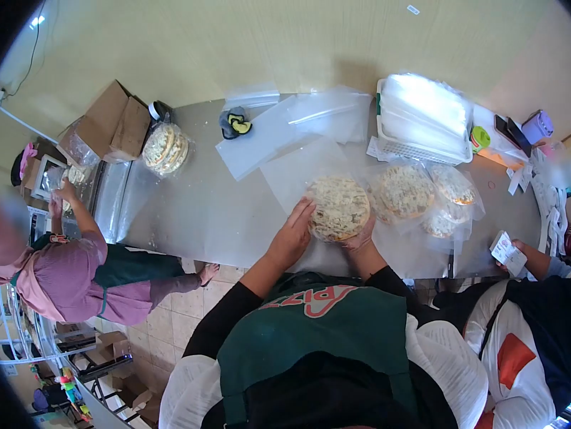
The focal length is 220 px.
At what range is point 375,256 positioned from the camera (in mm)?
424

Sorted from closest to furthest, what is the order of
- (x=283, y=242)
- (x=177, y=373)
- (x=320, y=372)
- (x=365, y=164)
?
(x=320, y=372), (x=177, y=373), (x=283, y=242), (x=365, y=164)

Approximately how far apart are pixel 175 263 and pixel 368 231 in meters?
0.879

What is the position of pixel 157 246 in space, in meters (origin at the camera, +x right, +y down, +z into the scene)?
(-0.444, 0.107, 0.659)

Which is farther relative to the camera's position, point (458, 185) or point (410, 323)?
point (458, 185)

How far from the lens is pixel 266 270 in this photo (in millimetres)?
405

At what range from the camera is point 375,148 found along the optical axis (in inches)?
23.59

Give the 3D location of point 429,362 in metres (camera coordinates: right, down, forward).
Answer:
(0.144, 0.152, 0.148)

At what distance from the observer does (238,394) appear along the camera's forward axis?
0.158 meters

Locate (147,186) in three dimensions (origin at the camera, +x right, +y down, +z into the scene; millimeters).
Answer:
(-533, -106, 720)

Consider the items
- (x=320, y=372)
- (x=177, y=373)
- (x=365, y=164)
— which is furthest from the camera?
(x=365, y=164)

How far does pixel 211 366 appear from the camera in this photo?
0.217 metres

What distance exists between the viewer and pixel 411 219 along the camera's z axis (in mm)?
520

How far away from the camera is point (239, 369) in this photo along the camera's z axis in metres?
0.189

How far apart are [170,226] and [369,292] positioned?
637mm

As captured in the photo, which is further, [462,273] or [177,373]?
[462,273]

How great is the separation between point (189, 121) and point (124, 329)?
1987 millimetres

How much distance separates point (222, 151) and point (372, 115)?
1.675 feet

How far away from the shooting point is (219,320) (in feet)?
1.242

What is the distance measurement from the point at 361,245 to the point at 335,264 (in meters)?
0.201

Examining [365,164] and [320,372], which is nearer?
[320,372]

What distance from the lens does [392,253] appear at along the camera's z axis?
0.525 metres

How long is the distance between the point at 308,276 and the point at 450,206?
43.0 cm
